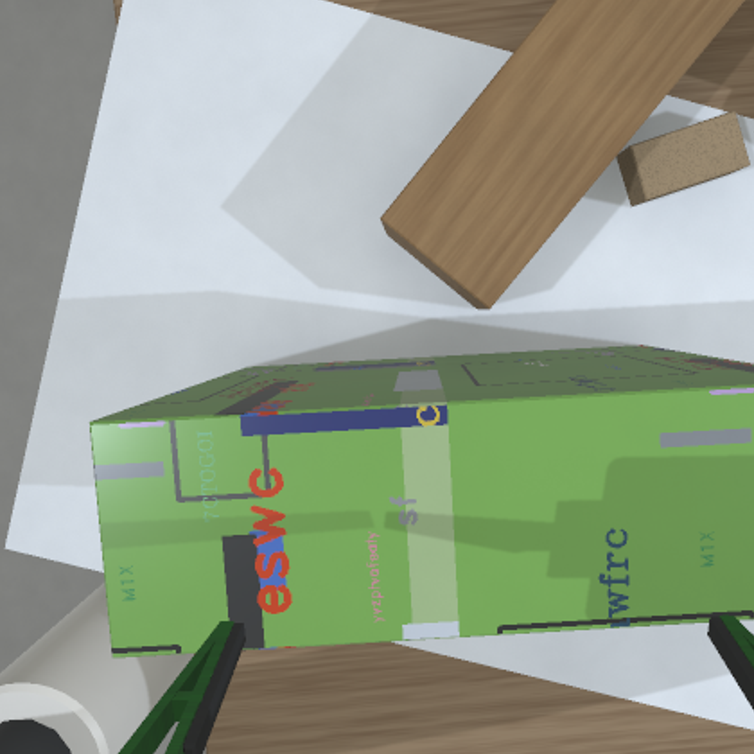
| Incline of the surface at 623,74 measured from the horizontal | 0° |
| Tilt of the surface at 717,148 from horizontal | 0° |
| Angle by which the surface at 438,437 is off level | 0° |
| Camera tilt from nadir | 7° |
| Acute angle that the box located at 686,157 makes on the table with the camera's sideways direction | 19° |
